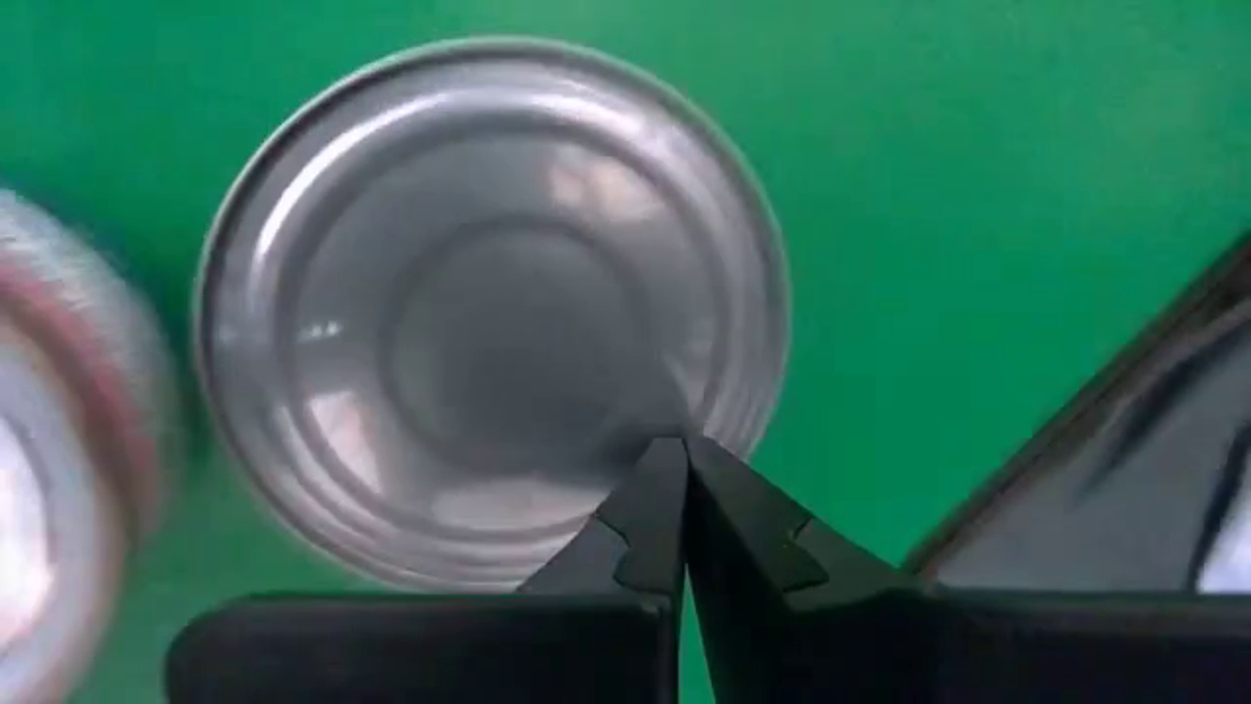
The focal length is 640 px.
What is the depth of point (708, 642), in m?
0.09
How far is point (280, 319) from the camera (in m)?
0.10
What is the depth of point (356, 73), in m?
0.10
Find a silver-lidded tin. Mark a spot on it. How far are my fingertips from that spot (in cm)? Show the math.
Where the fingertips would meet: pixel (689, 468), depth ≈ 11.0 cm
Silver-lidded tin: pixel (493, 276), depth ≈ 11.0 cm
Forward = object depth - fingertip depth = 11.0 - 11.0 = 0.0 cm
Right of the fingertips ≈ -3.4 cm
Down from the fingertips ≈ -3.3 cm
Total distance = √(forward² + right² + down²) = √(0.0² + (-3.4)² + (-3.3)²) = 4.7 cm
